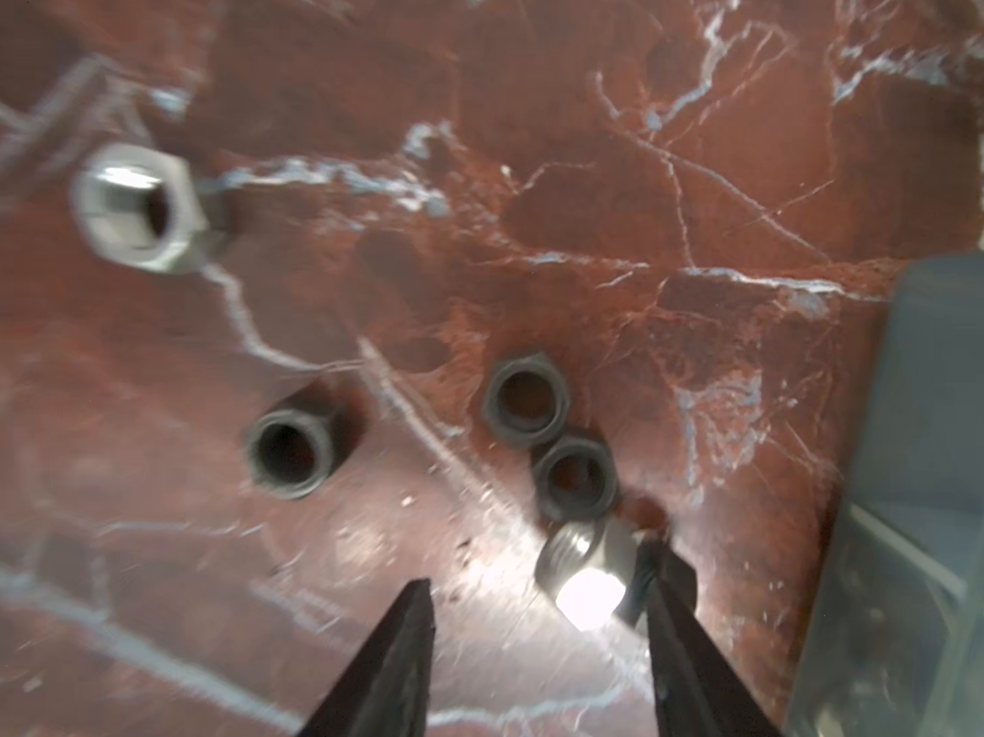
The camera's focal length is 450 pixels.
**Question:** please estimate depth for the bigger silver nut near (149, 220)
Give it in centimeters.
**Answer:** About 10.6 cm.

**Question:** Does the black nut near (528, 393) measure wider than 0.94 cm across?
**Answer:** yes

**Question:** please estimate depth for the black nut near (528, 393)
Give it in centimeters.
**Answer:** Approximately 11.8 cm.

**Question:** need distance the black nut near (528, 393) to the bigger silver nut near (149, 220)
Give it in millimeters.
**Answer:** approx 97 mm

